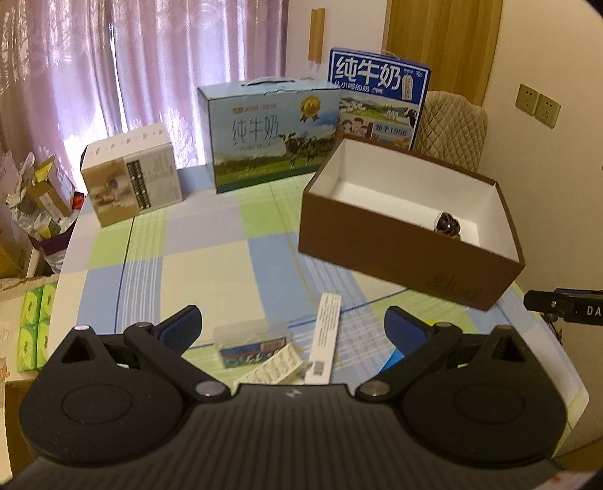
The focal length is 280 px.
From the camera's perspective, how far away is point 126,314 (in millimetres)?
349

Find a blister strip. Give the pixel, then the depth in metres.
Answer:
(277, 367), 0.271 metres

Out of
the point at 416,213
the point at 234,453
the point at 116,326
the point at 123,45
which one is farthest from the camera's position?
the point at 123,45

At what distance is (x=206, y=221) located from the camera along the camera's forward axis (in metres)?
0.50

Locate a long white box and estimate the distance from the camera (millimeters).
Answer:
[325, 337], 313 millimeters

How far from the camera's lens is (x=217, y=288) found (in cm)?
39.9

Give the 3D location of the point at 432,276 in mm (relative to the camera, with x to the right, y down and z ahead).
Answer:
(205, 54, 380)

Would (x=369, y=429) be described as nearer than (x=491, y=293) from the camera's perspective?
Yes

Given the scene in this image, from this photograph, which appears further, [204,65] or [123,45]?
[204,65]

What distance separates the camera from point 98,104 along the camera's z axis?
1.03 m

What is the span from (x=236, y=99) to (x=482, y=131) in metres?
0.88

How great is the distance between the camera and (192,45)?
3.521ft

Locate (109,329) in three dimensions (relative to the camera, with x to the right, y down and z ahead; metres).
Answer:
(-0.264, 0.127, 0.326)

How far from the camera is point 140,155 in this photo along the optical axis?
427mm

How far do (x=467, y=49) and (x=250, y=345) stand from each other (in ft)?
3.30

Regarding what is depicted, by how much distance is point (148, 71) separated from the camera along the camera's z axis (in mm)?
1053

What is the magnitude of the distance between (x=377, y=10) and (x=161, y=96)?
109.0 centimetres

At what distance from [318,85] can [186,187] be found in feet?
1.16

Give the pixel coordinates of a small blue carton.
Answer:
[250,346]

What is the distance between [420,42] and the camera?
57.6cm
